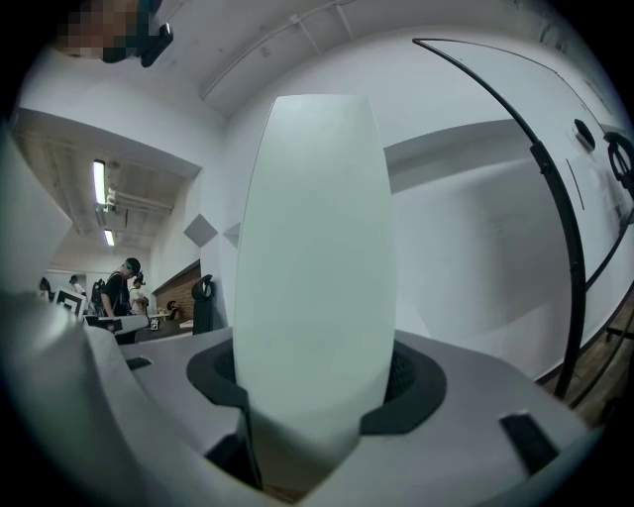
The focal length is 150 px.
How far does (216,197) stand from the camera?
1.09 m

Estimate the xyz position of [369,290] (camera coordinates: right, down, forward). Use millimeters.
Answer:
(24, 20, 67)

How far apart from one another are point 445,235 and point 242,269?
79.0 cm

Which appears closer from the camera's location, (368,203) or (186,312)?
(368,203)

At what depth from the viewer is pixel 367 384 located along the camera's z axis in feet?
0.20

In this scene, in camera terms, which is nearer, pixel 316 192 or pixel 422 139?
pixel 316 192

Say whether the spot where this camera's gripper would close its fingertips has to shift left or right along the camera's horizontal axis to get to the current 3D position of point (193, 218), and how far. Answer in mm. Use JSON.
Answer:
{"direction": "left", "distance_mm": 976}

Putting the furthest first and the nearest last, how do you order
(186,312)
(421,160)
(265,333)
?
(186,312) → (421,160) → (265,333)

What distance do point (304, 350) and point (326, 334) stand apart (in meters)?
0.01

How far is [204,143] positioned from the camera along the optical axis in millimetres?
1126

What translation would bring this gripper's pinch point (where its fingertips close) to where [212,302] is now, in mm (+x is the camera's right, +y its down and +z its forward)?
(-617, 267, 654)

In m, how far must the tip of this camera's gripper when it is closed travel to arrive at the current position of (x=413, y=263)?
0.68

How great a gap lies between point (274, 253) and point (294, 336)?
4.0 cm

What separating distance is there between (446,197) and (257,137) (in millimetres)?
1361

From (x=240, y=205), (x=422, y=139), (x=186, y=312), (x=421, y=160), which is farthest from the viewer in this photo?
(x=186, y=312)

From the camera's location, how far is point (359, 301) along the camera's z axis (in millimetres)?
66

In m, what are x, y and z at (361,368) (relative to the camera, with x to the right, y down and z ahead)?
(0.022, 0.060, 0.061)

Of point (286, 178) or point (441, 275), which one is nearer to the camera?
point (286, 178)

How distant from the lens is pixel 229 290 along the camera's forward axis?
97.3 cm

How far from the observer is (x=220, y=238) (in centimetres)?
104.2

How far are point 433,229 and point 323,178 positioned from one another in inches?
28.99

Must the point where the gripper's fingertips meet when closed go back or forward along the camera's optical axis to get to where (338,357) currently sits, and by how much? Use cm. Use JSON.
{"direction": "back", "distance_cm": 4.5}

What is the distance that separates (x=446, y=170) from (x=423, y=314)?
0.71 meters

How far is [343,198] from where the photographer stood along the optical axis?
73 millimetres

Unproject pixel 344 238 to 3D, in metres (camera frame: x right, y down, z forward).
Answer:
(0.013, -0.005, 0.070)

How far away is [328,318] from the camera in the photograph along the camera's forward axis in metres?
0.07

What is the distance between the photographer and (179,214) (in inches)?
78.04
